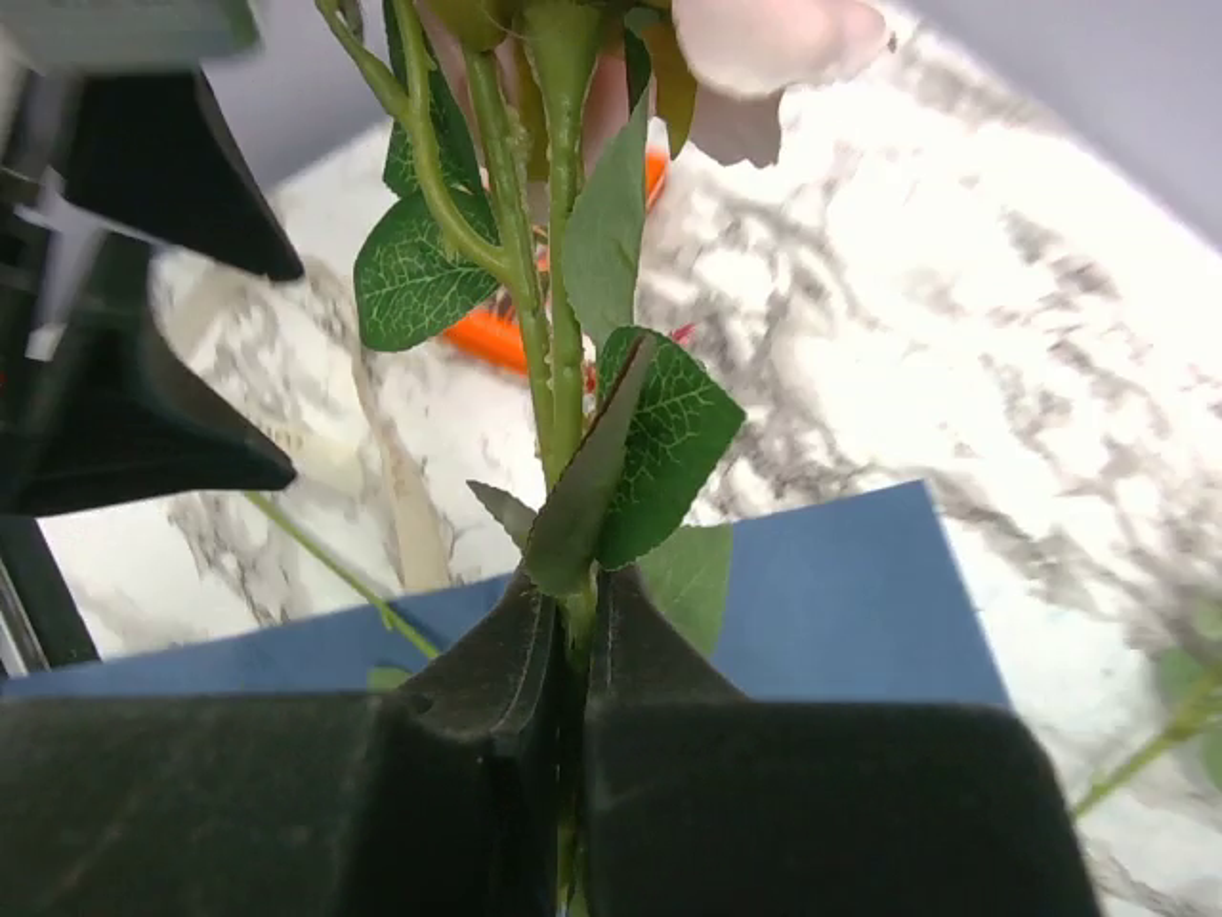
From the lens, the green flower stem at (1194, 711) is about 38.4 cm away.
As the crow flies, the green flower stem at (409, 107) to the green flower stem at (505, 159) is 1.8 cm.
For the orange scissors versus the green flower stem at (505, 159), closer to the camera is the green flower stem.
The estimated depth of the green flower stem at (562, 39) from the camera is 9.8 cm.
